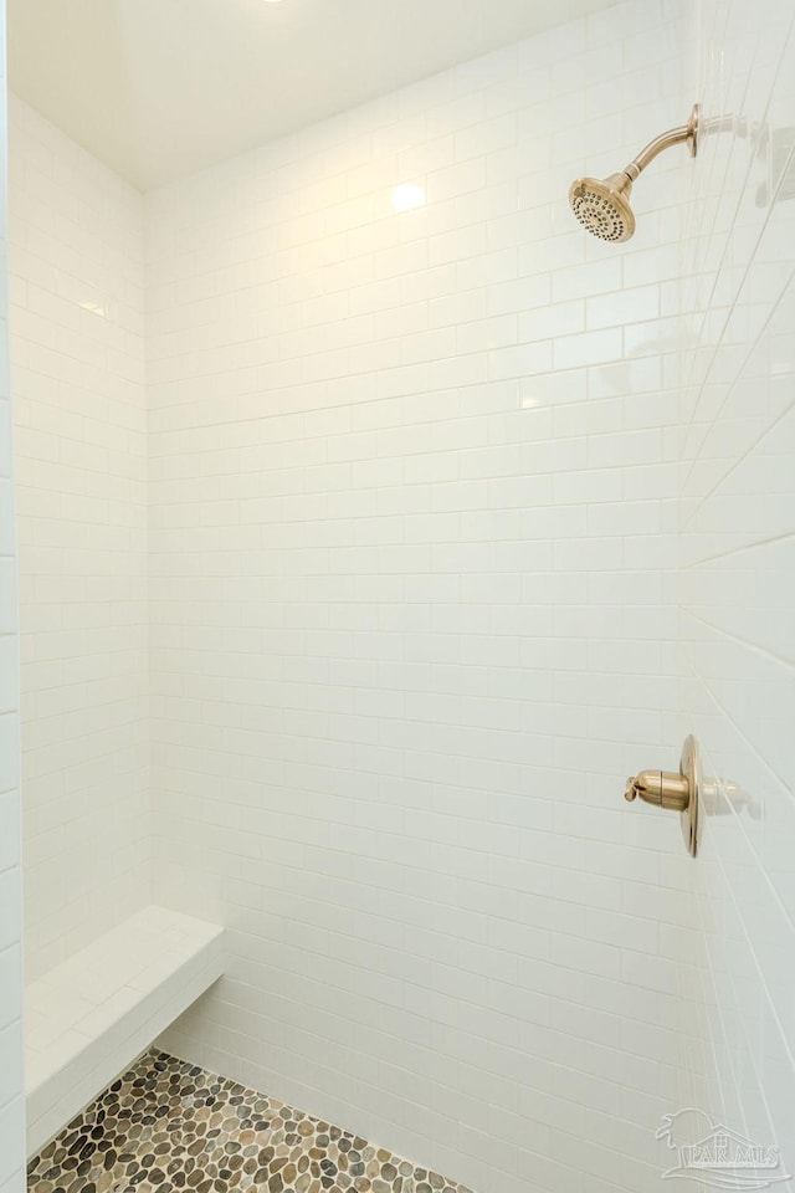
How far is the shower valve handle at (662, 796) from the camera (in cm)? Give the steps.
Endpoints: (691, 736), (691, 857)
True span ≈ 17.2 cm
Span in pixels = 857 − 736 = 121 px
Focal length ≈ 580 px
Depth = focal length × true span ÷ span in pixels = 580 × 17.2 ÷ 121 = 82.4 cm
